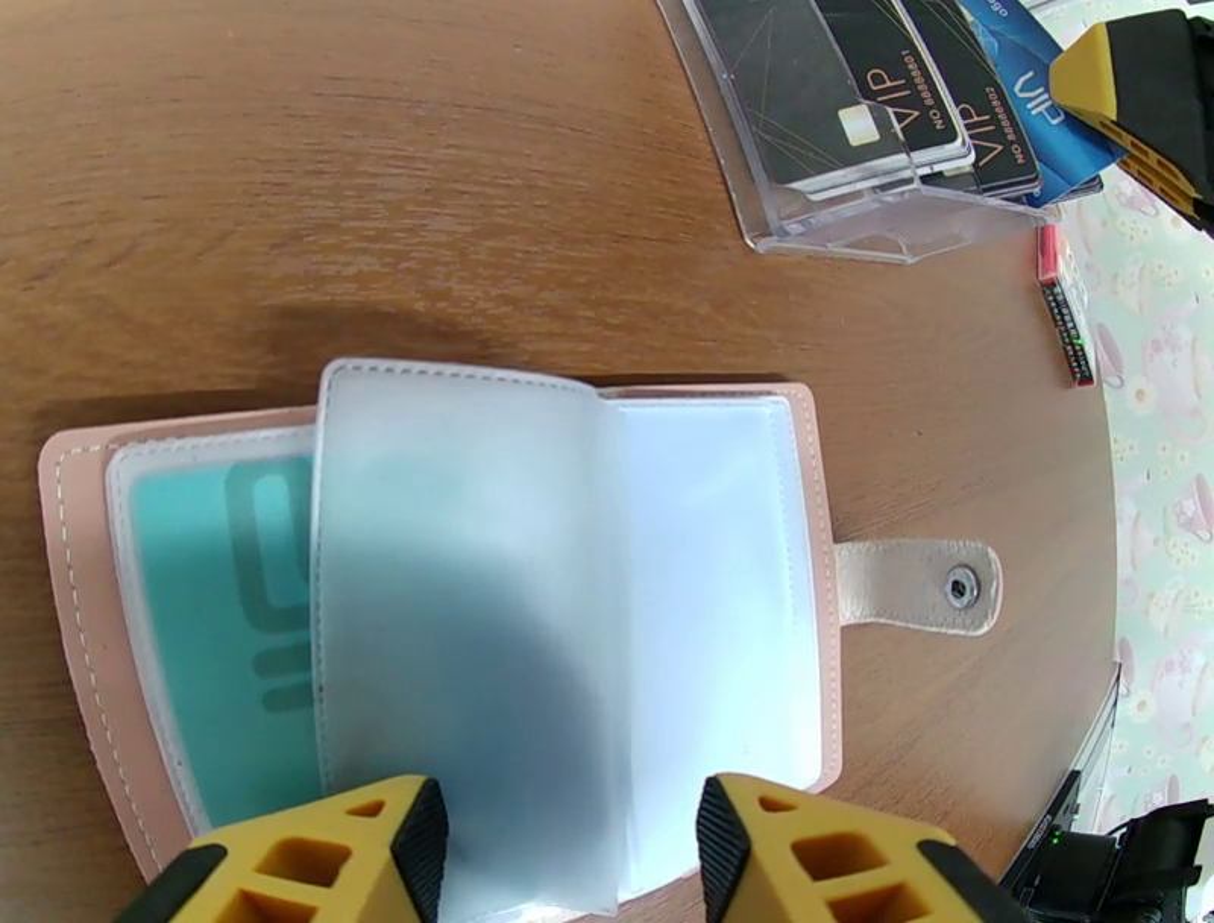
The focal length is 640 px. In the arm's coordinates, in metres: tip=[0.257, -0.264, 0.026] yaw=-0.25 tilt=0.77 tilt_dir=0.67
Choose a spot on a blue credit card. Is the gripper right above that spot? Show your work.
Blue credit card: pixel (220, 527)
Where the gripper would land: (536, 756)
Offset right in the picture ≈ -0.055 m
Offset up in the picture ≈ 0.040 m
Picture right, in the arm's axes = (cos(yaw), sin(yaw)) = (cos(-0.25), sin(-0.25)) = (0.969, -0.247)
Picture up, in the arm's axes = (-sin(yaw), cos(yaw)) = (0.247, 0.969)
Move = offset right × picture right + offset up × picture up = -0.055 × (0.969, -0.247) + 0.040 × (0.247, 0.969) = (-0.043, 0.052) m
Target = tip + move = (0.257, -0.264) + (-0.043, 0.052) = (0.214, -0.212) m
Length of the move = √((-0.043)² + 0.052²) = 0.067 m
Lined up (within 0.02 m)? 0.067 ≥ 0.02, so no
